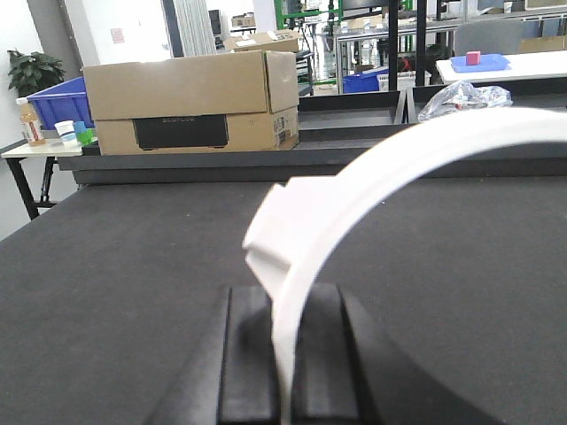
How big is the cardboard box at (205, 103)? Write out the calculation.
Real size: about 50.7 cm
Edges: (91, 112), (296, 97)
Apparent size = sqrt((296 - 91)^2 + (112 - 97)^2) = 206 px
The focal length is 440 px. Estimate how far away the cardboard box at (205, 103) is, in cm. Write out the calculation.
Depth = focal length * real size / apparent size = 440 * 50.7 / 206 = 108.3 cm
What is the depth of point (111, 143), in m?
1.106
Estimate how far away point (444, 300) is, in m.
0.583
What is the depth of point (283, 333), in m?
0.088
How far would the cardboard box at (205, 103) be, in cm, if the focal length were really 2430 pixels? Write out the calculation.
Depth = focal length * real size / apparent size = 2430 * 50.7 / 206 = 598.1 cm
